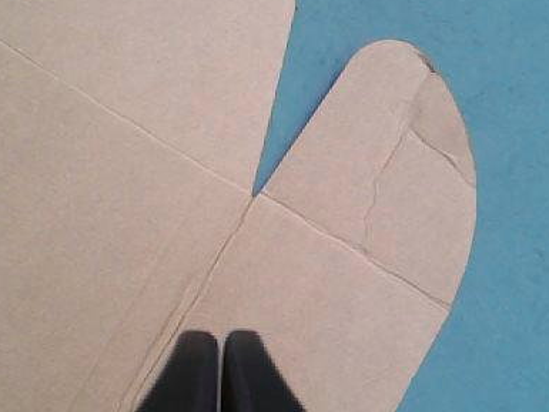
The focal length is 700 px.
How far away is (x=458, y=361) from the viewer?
12.70 inches

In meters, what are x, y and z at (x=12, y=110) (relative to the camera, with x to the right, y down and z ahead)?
(-0.116, -0.042, 0.302)

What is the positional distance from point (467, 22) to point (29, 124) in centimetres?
20.7

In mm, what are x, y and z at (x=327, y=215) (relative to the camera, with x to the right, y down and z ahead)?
(24, 4, 320)

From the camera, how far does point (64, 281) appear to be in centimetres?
29.8

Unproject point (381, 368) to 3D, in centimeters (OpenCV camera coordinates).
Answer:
(4.6, 7.1, 31.6)

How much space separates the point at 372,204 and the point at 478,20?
0.102 meters

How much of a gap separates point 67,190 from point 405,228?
152mm

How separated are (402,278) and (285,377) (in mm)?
68

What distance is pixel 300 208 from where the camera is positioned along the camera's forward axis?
31.8cm

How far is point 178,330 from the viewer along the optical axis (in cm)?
30.4

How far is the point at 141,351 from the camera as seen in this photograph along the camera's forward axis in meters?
0.300

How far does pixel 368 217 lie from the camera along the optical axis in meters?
0.323

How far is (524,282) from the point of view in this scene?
13.03 inches

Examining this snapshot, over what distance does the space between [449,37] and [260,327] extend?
0.161 m

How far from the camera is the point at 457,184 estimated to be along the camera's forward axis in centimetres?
33.0

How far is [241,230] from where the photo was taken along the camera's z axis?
0.313 meters

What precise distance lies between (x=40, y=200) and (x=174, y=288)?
0.070 meters
